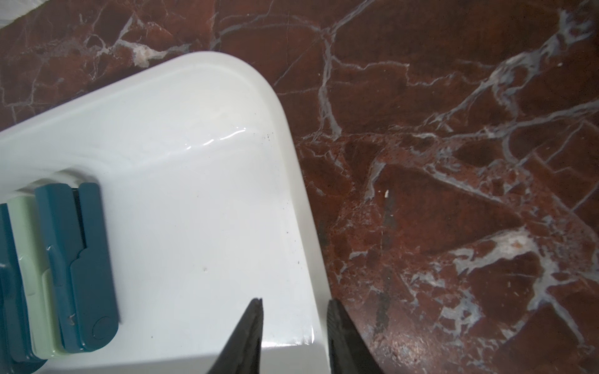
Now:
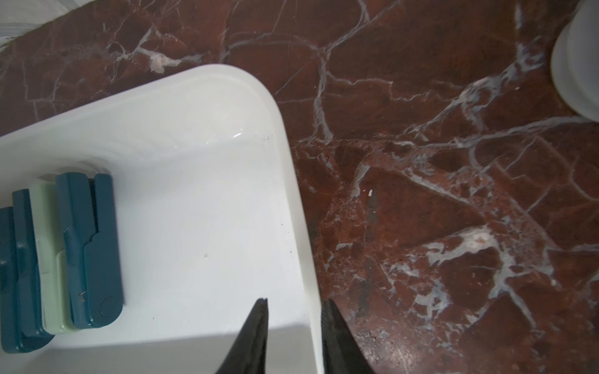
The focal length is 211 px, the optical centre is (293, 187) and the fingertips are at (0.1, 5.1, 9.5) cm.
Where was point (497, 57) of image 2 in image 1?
[534, 28]
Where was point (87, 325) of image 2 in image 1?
[79, 349]
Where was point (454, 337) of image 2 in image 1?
[487, 354]
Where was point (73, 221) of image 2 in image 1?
[57, 238]
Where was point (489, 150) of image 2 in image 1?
[526, 139]
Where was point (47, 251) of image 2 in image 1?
[31, 271]
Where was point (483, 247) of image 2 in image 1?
[520, 253]
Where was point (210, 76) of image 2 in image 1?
[197, 64]
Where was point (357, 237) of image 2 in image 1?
[373, 245]
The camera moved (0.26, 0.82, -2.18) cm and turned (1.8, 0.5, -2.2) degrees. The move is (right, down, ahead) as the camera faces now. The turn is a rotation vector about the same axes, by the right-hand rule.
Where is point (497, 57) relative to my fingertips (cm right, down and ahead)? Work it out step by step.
Match in image 1: (534, 28)
Lens distortion: small
Corrected for the turn = (534, 28) rotated by (-1.8, -0.5, 2.2) degrees = (530, 49)
Shift in x = 530 - 497 = 33 px
Pixels from centre = 530 - 293 = 237 px
Depth = (focal length * move right - pixels from centre * move ahead) / shift = (211 * 0.26 - 237 * (-2.18)) / 33 = (54.86 - (-516.66)) / 33 = 571.52 / 33 = 17.3 cm
Right of the camera: about 16.8 cm
Down from the camera: about -10.0 cm
From the fingertips = (right, down, depth) - fingertips = (16.8, -10.0, 17.3) - (0.1, 5.1, 9.5) = (16.7, -15.1, 7.8) cm
Between the fingers? no
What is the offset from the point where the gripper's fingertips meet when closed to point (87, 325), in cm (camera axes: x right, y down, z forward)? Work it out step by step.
Match in image 1: (79, 349)
Lens distortion: small
Corrected for the turn = (79, 349) rotated by (-1.8, -0.5, 2.2) degrees = (63, 353)
Shift in y = 353 - 325 = 28 px
Pixels from centre = 353 - 187 = 166 px
Depth = (focal length * move down - pixels from centre * move ahead) / shift = (211 * 0.82 - 166 * (-2.18)) / 28 = (173.02 - (-361.88)) / 28 = 534.9 / 28 = 19.1 cm
Right of the camera: about -18.8 cm
Down from the camera: about 11.7 cm
From the fingertips = (right, down, depth) - fingertips = (-18.8, 11.7, 19.1) - (0.1, 5.1, 9.5) = (-18.9, 6.6, 9.6) cm
Between the fingers? no
